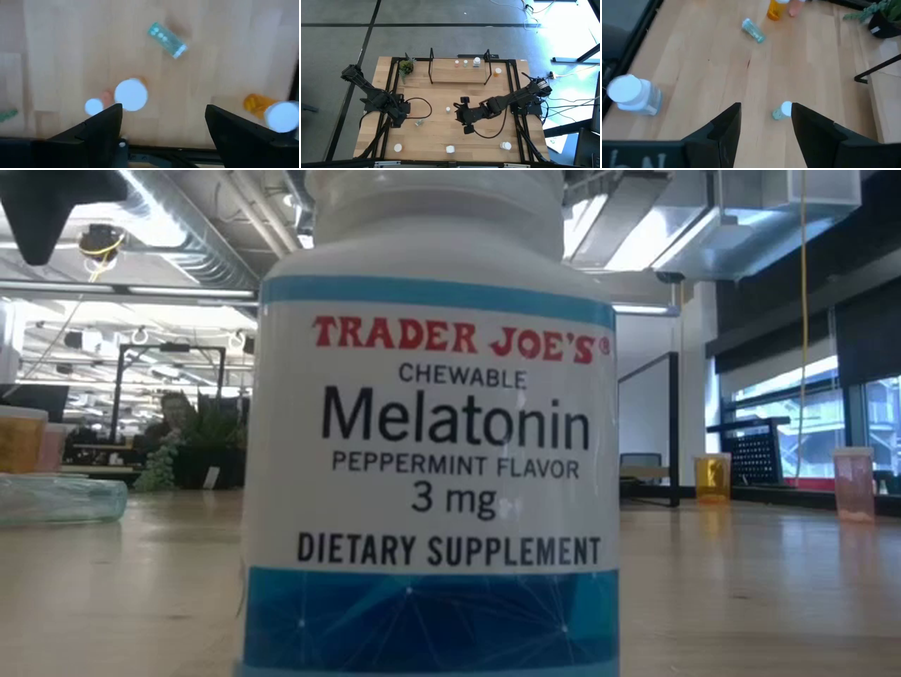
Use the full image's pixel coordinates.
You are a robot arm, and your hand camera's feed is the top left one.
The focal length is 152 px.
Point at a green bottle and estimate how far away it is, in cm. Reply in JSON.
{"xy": [167, 39], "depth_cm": 24.0}
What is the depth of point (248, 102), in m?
0.268
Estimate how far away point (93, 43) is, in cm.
25.8
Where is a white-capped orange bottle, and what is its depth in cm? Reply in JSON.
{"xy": [131, 94], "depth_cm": 20.8}
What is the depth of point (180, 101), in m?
0.277
